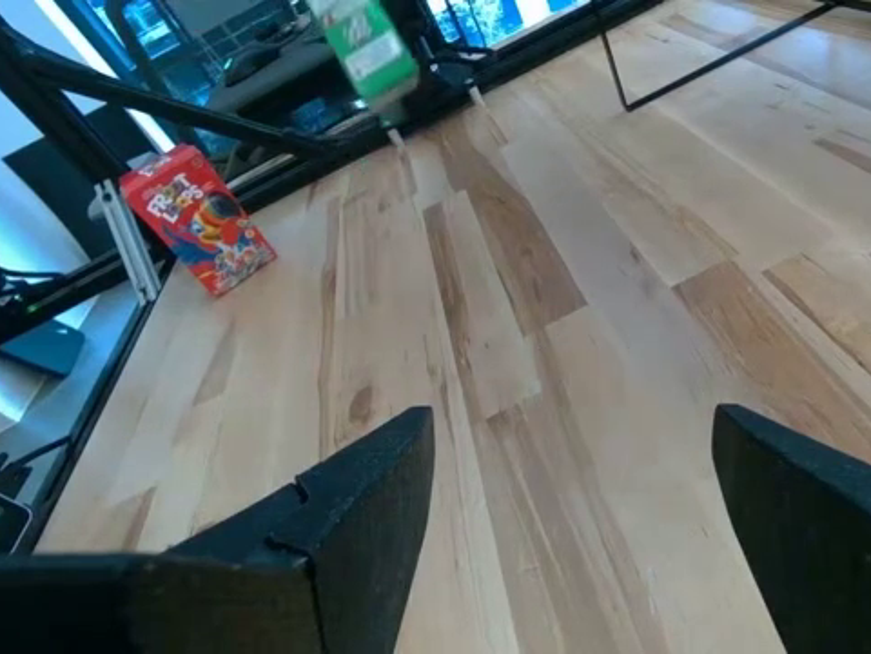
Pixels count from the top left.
I need the width of the red box at (176, 193). Report lengths in cm. 7.1cm.
How far away from the viewer does the red box at (176, 193) sit? Report lengths in cm. 52.5cm.
